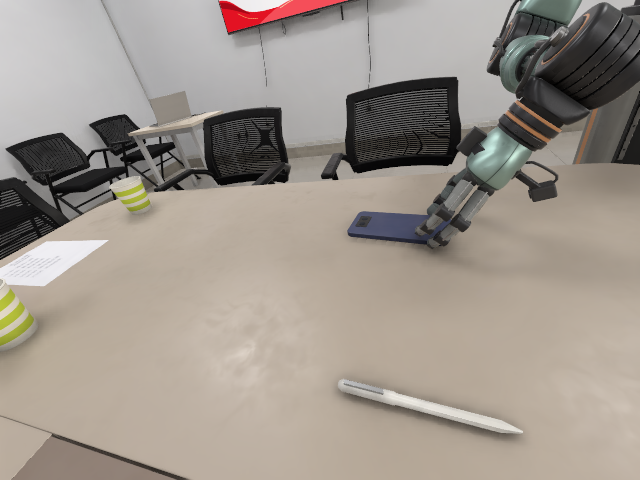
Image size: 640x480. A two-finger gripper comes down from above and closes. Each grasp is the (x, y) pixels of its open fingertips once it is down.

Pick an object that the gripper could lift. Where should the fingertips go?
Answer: [[419, 428], [421, 390]]

